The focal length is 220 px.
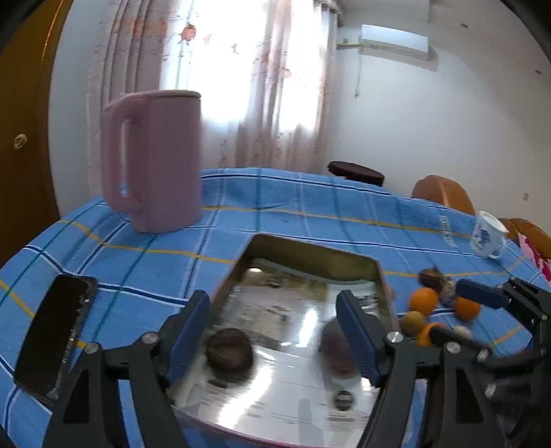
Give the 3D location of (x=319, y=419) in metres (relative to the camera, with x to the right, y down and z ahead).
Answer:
(0.033, 0.138, 0.107)

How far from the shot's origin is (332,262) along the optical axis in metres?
0.24

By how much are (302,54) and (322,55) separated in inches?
17.35

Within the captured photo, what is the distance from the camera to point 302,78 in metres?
1.66

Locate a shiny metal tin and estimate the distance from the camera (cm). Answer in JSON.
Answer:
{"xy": [314, 254], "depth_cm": 24.3}

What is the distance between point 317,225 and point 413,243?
0.20 metres

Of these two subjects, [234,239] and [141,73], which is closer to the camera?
[234,239]

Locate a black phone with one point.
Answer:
[56,336]

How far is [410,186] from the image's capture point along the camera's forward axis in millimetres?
2188

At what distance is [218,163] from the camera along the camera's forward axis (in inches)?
47.66

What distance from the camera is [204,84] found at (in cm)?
91.4

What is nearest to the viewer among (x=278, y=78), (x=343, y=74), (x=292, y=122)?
(x=278, y=78)

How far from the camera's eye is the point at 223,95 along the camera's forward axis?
1.05 m

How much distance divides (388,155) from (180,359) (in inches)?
105.56

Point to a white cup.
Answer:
(488, 236)

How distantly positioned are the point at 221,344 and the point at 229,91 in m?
1.28

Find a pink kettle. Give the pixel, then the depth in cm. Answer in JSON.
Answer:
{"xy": [156, 160], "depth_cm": 26.4}

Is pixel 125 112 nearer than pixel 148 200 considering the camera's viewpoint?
Yes

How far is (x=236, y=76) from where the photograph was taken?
1.05 meters

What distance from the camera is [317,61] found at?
1748 millimetres

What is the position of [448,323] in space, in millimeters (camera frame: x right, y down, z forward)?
(221, 121, 191)
